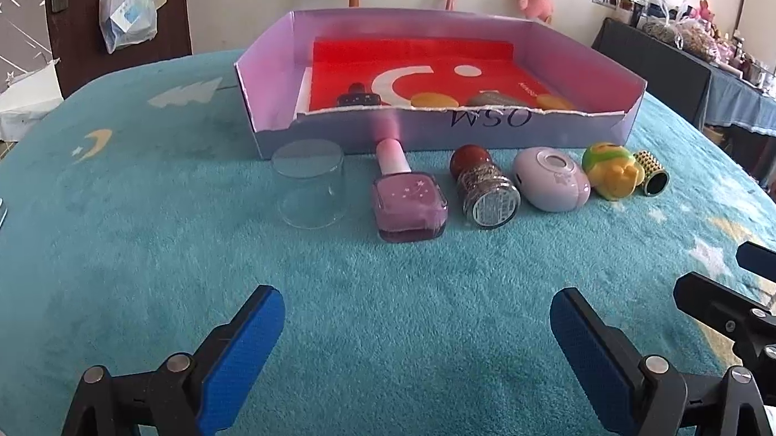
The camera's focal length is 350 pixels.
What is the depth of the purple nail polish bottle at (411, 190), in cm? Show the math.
True span ≈ 3.5 cm
Edge pixels: (372, 190), (440, 190)
Span in the image = 440 - 372 = 68 px
Distance from the camera = focal length × true span / span in the image = 350 × 3.5 / 68 = 18.0 cm
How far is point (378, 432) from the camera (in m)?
0.097
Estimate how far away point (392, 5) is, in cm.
117.9
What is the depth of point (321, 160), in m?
0.166
